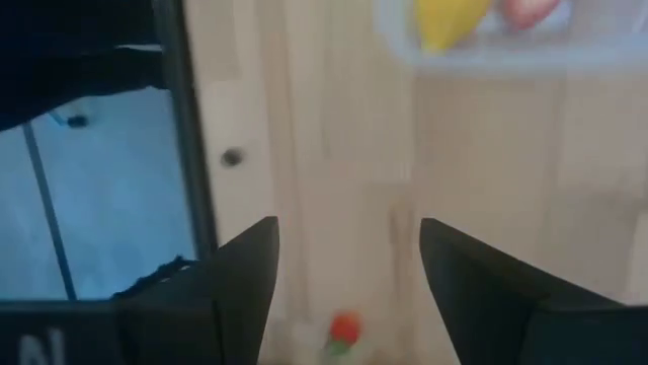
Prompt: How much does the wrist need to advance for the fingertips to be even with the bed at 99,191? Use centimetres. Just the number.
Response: Not in this picture.

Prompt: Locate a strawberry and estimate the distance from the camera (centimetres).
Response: 344,326, 27.5 centimetres

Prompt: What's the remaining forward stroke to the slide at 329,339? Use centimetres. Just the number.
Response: No slide in view.

